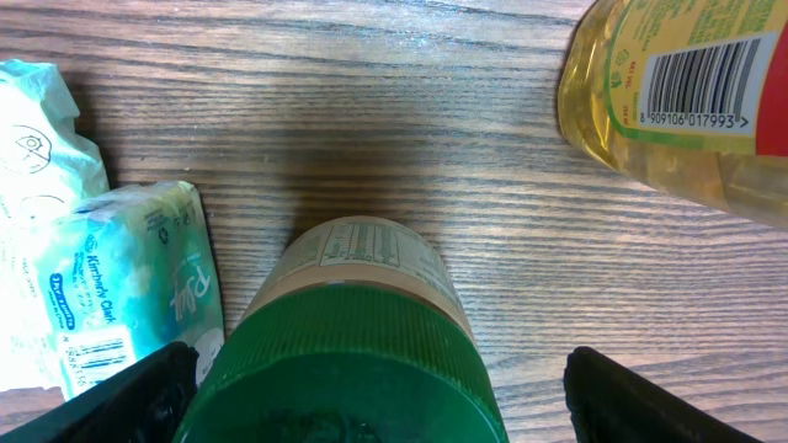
> If the wrist camera were rolled a half turn about its viewing axis before the shot, which side of the barcode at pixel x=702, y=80 would the green ribbed lid appear on, left or right?
right
> If someone said the camera shows the barcode on the gripper's left, would you agree or disagree?
disagree
> Zoomed in at the bottom of this image and scrolling up, which of the green ribbed lid or the barcode comes into view first?
the green ribbed lid
